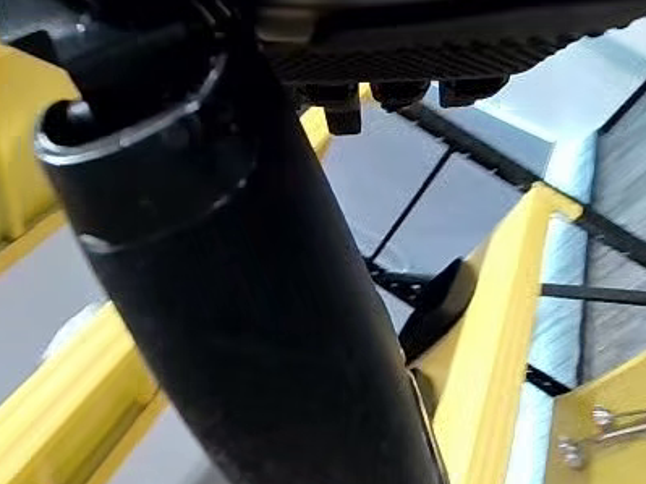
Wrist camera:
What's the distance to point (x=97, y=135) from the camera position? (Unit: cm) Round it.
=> Its depth is about 7 cm.
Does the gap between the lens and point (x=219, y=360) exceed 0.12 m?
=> no
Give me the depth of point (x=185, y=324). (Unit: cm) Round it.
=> The camera is 7 cm from point (x=185, y=324).
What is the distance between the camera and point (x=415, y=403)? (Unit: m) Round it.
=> The camera is 0.10 m from point (x=415, y=403).
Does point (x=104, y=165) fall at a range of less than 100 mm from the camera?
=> yes
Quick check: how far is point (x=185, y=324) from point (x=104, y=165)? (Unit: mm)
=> Just about 25 mm.
